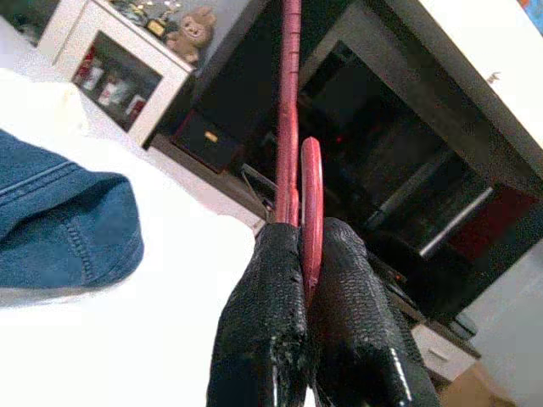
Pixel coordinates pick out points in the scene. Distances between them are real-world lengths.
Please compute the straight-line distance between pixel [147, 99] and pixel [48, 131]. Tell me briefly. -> It comes to 90.0 centimetres.
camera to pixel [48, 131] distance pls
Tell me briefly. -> It's 44.3 centimetres away.
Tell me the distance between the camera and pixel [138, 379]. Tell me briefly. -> The camera is 23.9 centimetres from pixel [138, 379].
